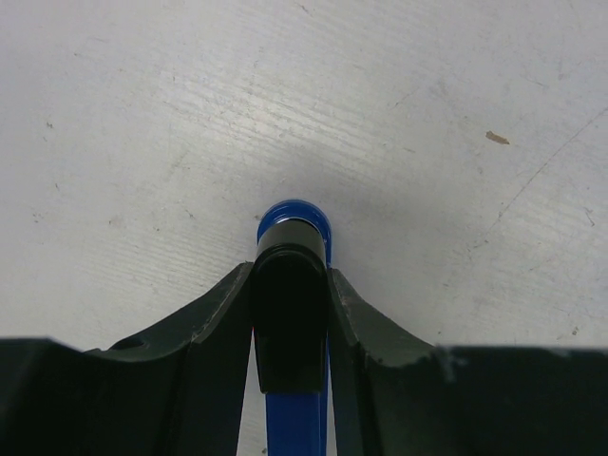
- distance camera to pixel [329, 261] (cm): 18.8
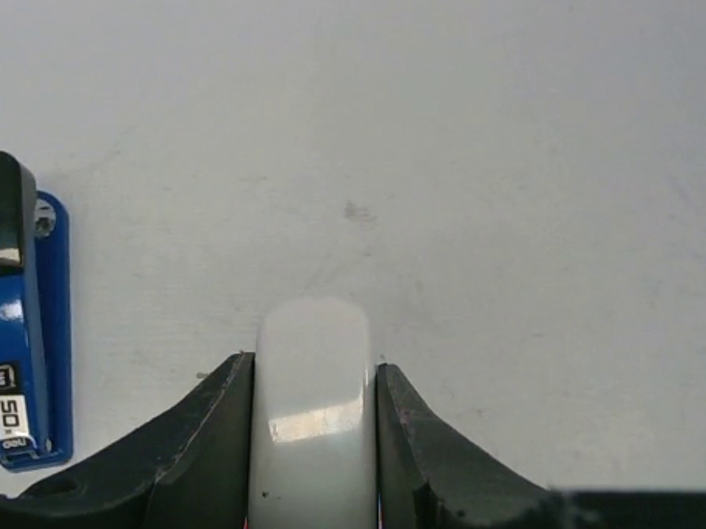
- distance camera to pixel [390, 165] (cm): 38.6
